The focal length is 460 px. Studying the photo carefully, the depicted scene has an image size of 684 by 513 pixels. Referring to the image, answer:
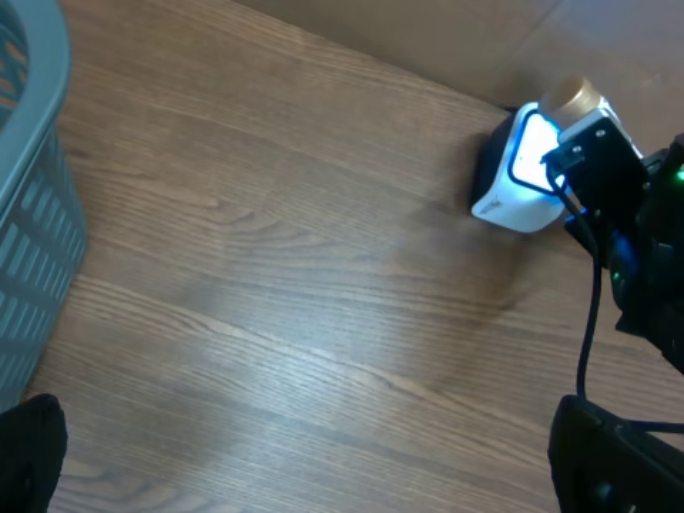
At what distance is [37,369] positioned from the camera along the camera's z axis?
40.6cm

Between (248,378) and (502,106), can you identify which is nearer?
(248,378)

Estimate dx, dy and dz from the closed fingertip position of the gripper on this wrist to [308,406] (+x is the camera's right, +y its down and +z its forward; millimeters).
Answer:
(-25, 118, 372)

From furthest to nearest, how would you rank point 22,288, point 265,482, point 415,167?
1. point 415,167
2. point 265,482
3. point 22,288

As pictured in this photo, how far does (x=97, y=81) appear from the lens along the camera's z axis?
1.594 ft

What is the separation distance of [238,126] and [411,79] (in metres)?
0.23

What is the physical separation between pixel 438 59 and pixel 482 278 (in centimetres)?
27.2

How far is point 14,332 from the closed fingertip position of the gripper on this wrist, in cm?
29.6

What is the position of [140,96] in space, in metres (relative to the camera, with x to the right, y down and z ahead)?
(-0.224, -0.178, 0.495)

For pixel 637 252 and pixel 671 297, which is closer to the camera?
pixel 671 297

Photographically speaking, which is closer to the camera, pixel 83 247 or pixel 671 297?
pixel 671 297

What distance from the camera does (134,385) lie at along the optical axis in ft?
1.40

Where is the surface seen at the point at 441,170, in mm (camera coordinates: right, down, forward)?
(119, -105, 577)

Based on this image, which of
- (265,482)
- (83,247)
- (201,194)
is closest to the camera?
(83,247)

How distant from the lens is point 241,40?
0.55 meters

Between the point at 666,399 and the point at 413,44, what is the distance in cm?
52.2

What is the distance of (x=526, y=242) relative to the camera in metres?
0.58

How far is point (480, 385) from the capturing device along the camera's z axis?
523mm

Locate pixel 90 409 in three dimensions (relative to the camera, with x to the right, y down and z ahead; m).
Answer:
(-0.235, 0.143, 0.411)

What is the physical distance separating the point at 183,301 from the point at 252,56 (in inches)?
11.94

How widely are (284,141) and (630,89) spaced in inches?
15.74

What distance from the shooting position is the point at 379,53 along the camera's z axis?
59.0cm

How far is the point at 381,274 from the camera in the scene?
52.3 centimetres

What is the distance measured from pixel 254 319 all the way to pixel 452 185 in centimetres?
28.9

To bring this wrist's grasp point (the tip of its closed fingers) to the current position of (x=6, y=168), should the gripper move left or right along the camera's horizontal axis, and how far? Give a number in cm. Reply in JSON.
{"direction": "left", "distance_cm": 13.8}

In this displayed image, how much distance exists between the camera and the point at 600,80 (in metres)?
0.55

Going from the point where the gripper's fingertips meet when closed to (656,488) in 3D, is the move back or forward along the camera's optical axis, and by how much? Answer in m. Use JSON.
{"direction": "back", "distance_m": 0.027}
